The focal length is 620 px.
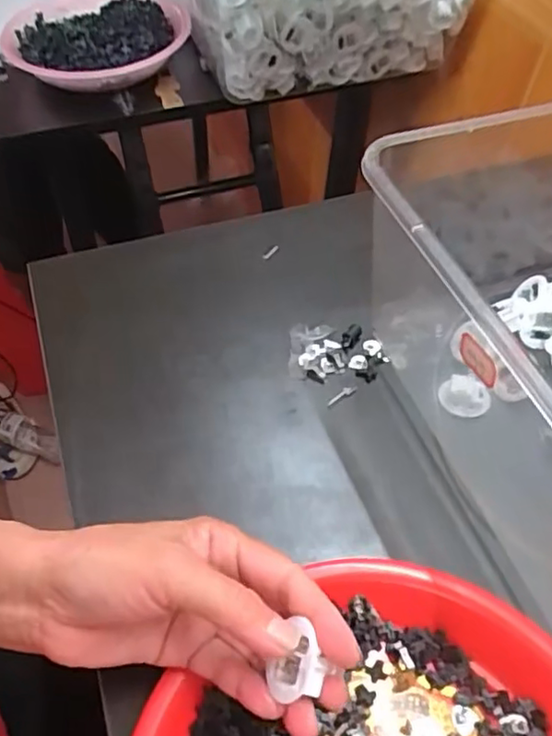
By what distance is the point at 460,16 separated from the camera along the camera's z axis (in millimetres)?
650

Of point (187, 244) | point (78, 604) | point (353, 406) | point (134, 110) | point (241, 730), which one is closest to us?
point (78, 604)

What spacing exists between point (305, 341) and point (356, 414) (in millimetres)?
65

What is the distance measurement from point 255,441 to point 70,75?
0.428 m

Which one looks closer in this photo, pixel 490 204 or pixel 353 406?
pixel 353 406

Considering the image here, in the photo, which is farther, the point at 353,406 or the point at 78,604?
the point at 353,406

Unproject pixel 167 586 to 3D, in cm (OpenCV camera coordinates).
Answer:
(-4.4, 8.8, 24.7)

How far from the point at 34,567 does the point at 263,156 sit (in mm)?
710

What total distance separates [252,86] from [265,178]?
0.257 meters

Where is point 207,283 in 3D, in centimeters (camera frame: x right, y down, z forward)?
(-5.6, -6.9, 50.3)

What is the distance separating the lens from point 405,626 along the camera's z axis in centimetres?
32.8

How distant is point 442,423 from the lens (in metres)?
0.420

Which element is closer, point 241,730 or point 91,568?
point 91,568

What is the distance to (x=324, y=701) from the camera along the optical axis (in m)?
0.255

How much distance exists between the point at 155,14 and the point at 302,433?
516 millimetres

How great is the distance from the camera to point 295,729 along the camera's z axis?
24.8 cm

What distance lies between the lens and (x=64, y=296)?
1.577ft

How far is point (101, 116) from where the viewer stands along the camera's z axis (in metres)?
0.629

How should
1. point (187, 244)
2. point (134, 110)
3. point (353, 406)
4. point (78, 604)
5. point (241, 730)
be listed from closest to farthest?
point (78, 604) → point (241, 730) → point (353, 406) → point (187, 244) → point (134, 110)

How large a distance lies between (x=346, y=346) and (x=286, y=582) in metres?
0.220

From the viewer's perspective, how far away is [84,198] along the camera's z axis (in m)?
0.767

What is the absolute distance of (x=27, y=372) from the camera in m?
1.171

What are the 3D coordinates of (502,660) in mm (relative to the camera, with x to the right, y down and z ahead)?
(115, 148, 317)
